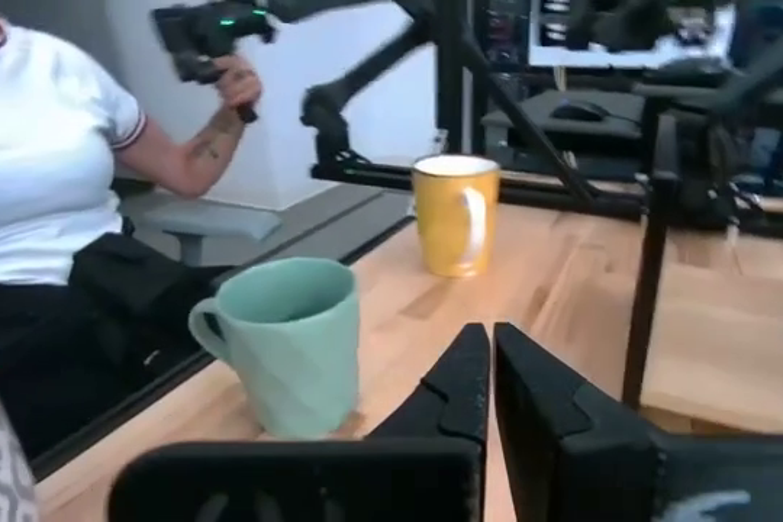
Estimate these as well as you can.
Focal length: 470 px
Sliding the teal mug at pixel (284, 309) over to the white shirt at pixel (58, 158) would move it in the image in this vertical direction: up.
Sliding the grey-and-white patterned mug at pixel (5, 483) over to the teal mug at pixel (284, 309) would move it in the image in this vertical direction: up.
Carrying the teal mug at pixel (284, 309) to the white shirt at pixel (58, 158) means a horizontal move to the left in the frame.
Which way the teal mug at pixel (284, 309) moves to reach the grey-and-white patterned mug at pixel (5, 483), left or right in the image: left.
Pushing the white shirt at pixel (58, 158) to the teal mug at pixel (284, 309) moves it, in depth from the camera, closer
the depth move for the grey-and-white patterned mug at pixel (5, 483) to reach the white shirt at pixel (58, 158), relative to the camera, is farther
